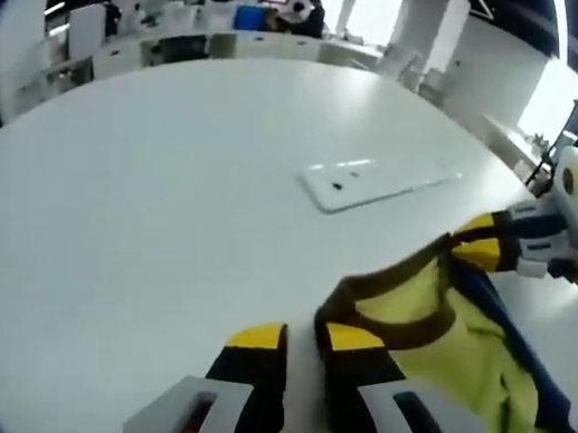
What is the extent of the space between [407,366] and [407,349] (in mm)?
12

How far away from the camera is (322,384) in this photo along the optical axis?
11.2 centimetres

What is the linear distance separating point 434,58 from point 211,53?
3349 millimetres

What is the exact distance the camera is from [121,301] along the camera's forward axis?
0.395 feet

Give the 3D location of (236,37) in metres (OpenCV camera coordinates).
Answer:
(-0.438, -1.422, 1.454)

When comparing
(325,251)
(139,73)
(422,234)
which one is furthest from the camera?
(139,73)

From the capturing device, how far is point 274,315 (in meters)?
0.138

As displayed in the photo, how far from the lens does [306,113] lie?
1.143 feet

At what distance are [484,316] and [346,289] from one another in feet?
0.475

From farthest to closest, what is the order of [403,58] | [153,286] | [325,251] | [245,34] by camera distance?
1. [403,58]
2. [245,34]
3. [325,251]
4. [153,286]

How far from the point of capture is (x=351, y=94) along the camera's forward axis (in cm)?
48.5

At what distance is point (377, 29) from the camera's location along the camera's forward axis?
163.63 inches

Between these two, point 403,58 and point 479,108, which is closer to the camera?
point 403,58

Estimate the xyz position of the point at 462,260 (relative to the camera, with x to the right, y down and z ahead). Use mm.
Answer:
(157, 39, 171)

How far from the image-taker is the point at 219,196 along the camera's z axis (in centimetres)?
19.7

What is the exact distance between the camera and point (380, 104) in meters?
0.484

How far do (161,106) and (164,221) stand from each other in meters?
0.244

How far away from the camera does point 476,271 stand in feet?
0.539

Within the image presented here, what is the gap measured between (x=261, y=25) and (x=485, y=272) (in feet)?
7.286

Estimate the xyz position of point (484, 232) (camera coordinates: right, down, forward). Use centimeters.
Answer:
(18.4, 1.4, 16.8)

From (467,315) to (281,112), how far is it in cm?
34.6

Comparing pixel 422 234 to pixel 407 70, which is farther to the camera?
pixel 407 70
